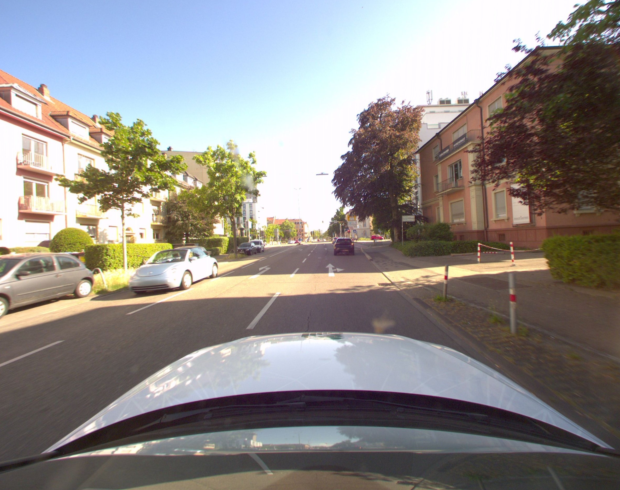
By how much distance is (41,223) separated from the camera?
1917 centimetres

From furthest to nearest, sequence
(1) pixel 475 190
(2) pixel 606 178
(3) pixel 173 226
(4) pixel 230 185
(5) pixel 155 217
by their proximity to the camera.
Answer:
1. (3) pixel 173 226
2. (5) pixel 155 217
3. (4) pixel 230 185
4. (1) pixel 475 190
5. (2) pixel 606 178

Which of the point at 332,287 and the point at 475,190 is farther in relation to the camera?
the point at 475,190

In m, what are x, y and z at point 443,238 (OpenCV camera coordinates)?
(10.51, -0.51, 19.45)

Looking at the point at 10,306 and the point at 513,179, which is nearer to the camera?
the point at 513,179

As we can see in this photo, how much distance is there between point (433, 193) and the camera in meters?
27.5

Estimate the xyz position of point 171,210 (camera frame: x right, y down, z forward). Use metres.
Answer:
(-17.43, -4.37, 32.41)

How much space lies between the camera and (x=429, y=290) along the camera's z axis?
22.2 ft

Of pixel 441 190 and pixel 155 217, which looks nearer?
pixel 441 190

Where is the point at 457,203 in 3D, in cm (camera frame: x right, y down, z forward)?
(1323, -370, 2210)

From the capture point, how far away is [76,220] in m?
21.7

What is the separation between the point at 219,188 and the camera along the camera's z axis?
2395 cm

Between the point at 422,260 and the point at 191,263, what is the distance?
37.7 ft

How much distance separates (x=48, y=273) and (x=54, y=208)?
1653 cm

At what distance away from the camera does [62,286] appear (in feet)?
25.8

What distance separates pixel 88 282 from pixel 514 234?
22.4 meters

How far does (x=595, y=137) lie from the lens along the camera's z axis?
3.80m

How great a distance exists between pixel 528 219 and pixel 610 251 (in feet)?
41.9

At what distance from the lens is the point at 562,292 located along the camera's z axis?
18.1ft

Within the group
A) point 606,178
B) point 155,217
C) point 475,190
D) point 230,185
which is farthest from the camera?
point 155,217

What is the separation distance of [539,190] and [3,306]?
43.6 feet

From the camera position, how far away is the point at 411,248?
16.9 metres

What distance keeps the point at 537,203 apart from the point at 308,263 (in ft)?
35.8
